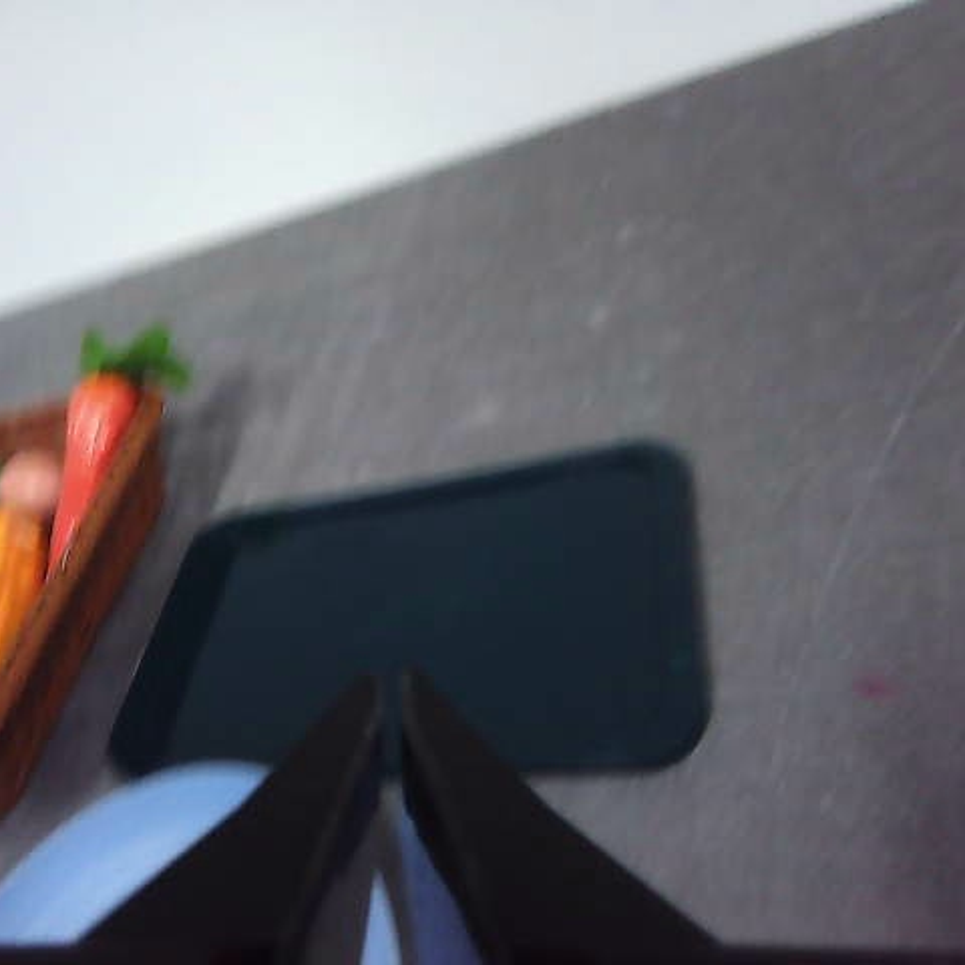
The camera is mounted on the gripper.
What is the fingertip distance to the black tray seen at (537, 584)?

I'd put it at 274 millimetres.

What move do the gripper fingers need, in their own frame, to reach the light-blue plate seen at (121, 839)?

The light-blue plate seen at (121, 839) is 111 millimetres left, 205 millimetres down and 195 millimetres forward.

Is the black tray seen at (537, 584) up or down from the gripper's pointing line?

To aim directly at the black tray seen at (537, 584), the end effector must shift, in its own frame, down.

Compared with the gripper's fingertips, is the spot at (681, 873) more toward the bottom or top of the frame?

The spot at (681, 873) is closer to the bottom edge than the gripper's fingertips.

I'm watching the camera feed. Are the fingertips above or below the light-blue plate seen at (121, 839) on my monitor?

In the image, the fingertips are above the light-blue plate seen at (121, 839).

